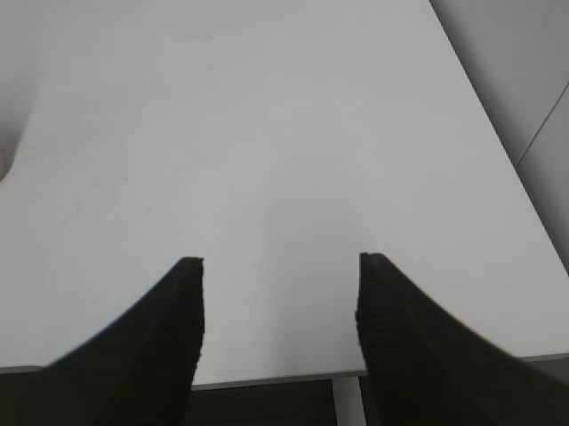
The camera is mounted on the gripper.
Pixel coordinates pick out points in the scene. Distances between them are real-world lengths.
Between the point at column 294, row 353 and the point at column 396, row 136, the distance is 25 centimeters.
Out of the point at column 358, row 82 and the point at column 543, row 280, the one further from the camera is the point at column 358, row 82.
The depth gap between the point at column 284, row 292 and the farther point at column 211, row 146 is 10 centimeters.
Along the camera's viewing axis, the point at column 9, row 181 is 44 centimeters out.
